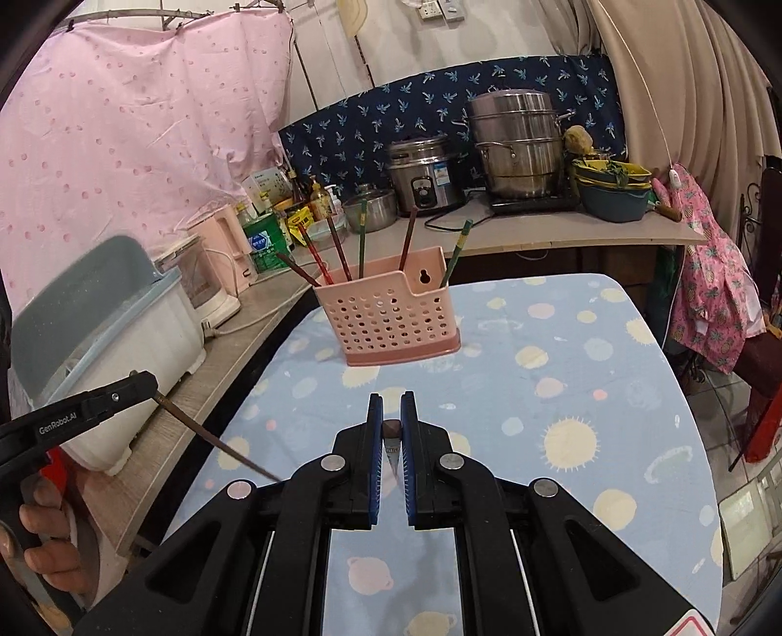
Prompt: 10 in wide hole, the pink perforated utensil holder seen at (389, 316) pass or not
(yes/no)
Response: yes

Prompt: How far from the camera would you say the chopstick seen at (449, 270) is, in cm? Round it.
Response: 38 cm

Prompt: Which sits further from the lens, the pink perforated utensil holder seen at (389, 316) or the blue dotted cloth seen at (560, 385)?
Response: the pink perforated utensil holder

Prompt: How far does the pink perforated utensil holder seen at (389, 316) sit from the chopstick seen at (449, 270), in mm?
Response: 109 mm

